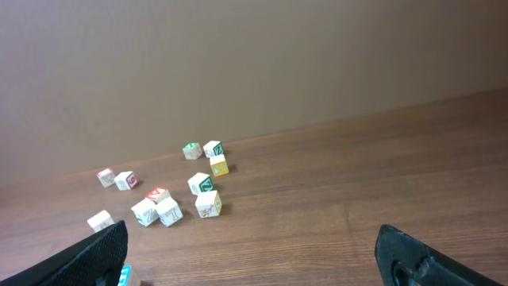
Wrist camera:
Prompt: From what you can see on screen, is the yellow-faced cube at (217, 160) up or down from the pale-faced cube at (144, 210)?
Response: up

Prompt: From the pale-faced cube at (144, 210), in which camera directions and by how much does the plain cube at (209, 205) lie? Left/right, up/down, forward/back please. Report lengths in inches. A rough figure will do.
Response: 4 right, 1 up, 1 back

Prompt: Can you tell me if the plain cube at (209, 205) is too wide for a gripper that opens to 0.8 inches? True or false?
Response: True.

